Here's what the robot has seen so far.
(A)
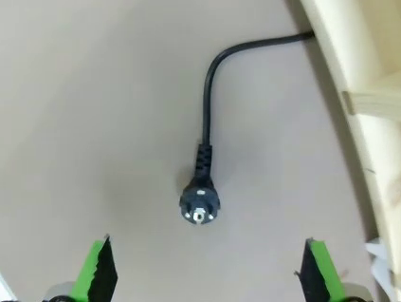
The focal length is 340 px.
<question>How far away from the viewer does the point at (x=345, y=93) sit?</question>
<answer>~25.9 centimeters</answer>
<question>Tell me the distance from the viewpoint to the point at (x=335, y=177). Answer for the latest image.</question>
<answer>~33.3 centimeters</answer>
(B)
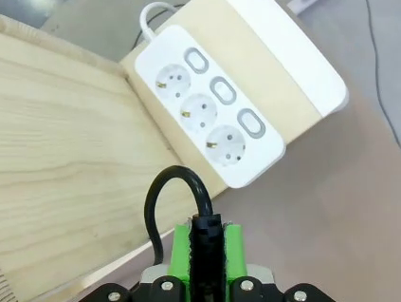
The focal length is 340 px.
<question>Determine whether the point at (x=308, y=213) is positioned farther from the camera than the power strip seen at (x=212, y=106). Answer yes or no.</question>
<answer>yes</answer>
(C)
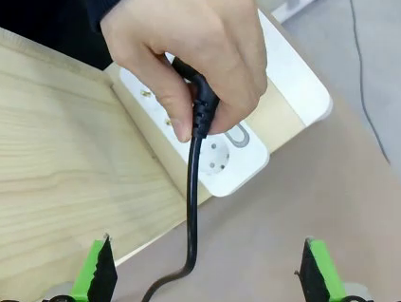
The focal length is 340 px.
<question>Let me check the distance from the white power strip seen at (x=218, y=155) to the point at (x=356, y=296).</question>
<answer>~23.9 centimeters</answer>
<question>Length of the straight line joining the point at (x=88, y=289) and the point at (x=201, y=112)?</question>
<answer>~12.8 centimeters</answer>
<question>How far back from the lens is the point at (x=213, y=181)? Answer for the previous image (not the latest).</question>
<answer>~36.2 centimeters</answer>
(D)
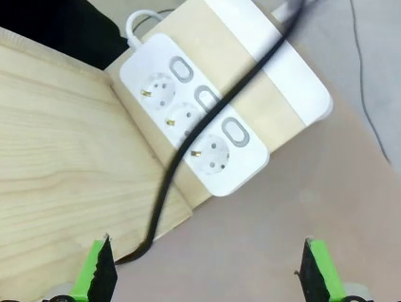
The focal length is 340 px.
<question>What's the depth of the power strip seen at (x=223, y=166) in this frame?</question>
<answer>~32.3 centimeters</answer>
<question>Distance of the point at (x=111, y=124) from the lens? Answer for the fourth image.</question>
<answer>~32.5 centimeters</answer>
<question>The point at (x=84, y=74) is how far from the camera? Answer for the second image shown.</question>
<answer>~29.9 centimeters</answer>
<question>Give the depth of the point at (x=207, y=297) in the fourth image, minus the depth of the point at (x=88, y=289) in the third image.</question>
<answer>31.7 centimeters</answer>
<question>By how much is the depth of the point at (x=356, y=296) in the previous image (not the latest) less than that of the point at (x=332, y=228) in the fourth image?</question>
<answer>29.0 centimeters</answer>
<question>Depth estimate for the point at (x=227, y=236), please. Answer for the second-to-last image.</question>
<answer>~41.2 centimeters</answer>
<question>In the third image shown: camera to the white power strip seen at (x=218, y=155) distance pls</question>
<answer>~32.4 centimeters</answer>
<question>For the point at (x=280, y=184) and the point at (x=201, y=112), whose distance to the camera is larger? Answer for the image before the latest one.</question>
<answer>the point at (x=280, y=184)</answer>
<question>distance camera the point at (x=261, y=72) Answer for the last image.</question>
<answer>~35.6 centimeters</answer>
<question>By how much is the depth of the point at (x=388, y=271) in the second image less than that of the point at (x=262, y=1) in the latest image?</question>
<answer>102.3 centimeters</answer>
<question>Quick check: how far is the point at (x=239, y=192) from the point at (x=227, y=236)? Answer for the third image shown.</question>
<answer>~5.7 centimeters</answer>
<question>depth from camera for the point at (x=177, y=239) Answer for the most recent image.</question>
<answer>~42.6 centimeters</answer>
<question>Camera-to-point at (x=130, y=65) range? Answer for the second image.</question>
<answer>~39.8 centimeters</answer>
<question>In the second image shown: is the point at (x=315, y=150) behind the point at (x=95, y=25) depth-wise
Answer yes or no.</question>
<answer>no</answer>
